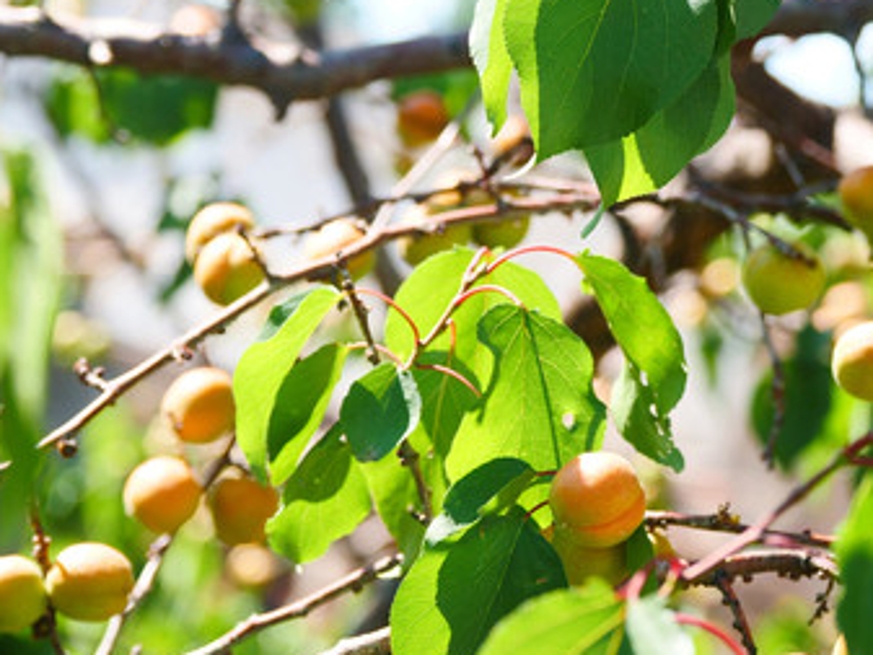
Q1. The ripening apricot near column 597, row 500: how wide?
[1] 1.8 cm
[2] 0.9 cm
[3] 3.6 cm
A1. 3

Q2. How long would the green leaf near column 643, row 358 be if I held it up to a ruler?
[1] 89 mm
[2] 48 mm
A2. 1

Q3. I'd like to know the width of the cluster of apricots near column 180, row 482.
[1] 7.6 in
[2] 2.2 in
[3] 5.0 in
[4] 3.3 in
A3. 4

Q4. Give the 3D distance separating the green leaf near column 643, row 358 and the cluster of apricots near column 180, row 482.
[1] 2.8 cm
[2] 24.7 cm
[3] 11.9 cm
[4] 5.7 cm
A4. 2

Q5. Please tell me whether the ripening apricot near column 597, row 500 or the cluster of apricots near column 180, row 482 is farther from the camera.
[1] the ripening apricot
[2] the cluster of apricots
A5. 2

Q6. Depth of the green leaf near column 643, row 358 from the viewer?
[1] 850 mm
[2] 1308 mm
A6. 1

